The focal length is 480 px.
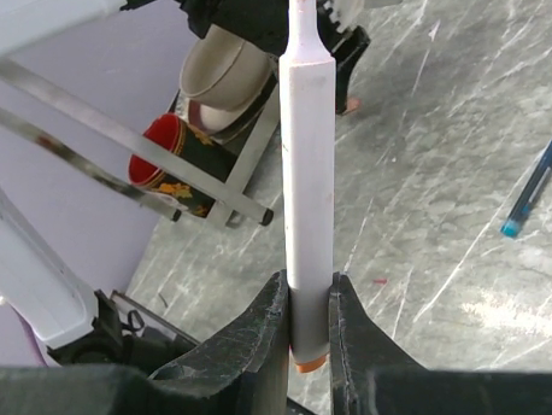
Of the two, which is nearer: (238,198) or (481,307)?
(481,307)

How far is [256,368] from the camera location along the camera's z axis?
7.7cm

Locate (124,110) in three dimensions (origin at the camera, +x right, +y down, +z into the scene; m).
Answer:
(-0.264, -0.170, 0.873)

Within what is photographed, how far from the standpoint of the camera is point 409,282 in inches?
15.59

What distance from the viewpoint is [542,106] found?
36.9 cm

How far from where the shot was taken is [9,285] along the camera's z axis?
0.48m

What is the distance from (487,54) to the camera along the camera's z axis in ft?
1.45

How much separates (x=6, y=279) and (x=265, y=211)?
11.11 inches

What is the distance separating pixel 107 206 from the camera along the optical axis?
865mm

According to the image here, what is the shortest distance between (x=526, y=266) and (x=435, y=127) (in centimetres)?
17.8

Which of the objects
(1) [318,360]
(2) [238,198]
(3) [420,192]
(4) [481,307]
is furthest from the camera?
(2) [238,198]

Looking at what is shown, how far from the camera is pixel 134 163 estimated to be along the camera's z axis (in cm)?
64.3

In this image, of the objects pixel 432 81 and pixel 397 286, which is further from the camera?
pixel 432 81

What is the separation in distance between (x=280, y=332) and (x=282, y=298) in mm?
17

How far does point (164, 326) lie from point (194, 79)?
36.6 cm

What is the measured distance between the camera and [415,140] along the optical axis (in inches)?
18.33

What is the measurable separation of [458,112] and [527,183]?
0.390 feet

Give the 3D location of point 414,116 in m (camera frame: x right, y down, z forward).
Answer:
(0.143, -0.094, 0.483)

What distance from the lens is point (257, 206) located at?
0.60 m

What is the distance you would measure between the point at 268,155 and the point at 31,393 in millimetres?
649

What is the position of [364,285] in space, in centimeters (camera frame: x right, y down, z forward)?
(8.3, 7.3, 43.5)

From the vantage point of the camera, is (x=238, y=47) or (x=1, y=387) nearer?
(x=1, y=387)

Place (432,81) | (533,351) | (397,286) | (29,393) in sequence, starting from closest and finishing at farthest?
(29,393)
(533,351)
(397,286)
(432,81)
